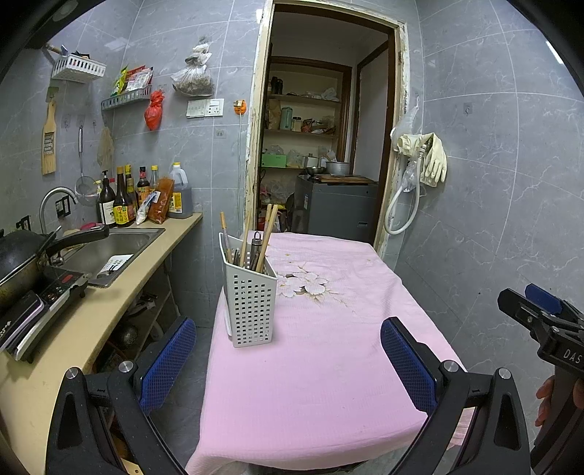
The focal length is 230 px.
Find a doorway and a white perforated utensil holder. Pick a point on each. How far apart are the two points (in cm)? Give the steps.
Doorway: at (345, 71), depth: about 164.5 cm
White perforated utensil holder: at (250, 292), depth: about 31.2 cm
Difference across the image: about 199.4 cm
Depth difference = 164.5 - 31.2 = 133.3 cm
Total distance = sqrt(difference across the image^2 + depth difference^2) = sqrt(199.4^2 + 133.3^2) = 239.9 cm
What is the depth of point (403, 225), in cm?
108.9
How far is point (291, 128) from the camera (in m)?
1.968
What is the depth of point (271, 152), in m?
1.974
